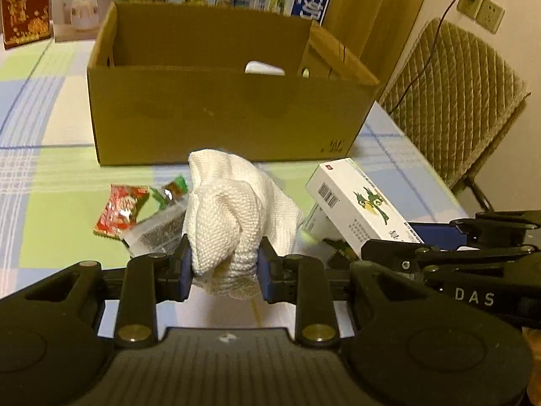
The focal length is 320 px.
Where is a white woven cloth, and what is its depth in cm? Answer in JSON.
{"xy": [236, 205], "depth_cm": 14.0}
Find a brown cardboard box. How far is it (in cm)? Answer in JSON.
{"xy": [170, 87], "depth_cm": 29.7}
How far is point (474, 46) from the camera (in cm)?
66.9
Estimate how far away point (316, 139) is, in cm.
39.8
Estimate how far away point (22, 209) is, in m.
0.289
